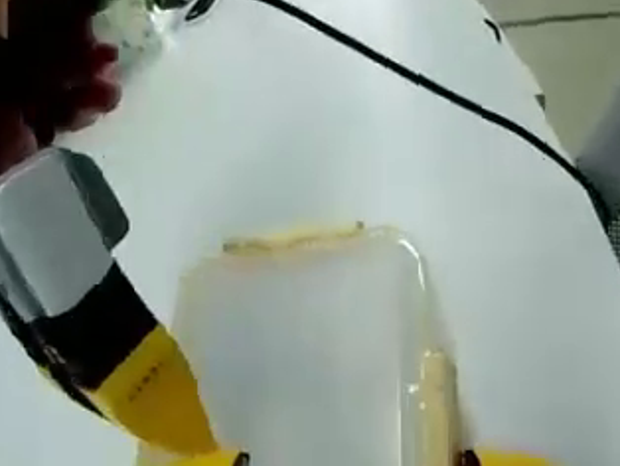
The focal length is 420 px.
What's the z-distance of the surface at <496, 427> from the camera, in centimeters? 16.5
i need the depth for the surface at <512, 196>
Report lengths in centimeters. 23.4
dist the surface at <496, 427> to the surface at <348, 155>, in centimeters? 21.1
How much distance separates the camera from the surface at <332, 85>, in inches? 14.4
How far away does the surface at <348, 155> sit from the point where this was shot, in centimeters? 30.3
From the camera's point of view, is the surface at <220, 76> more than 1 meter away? no
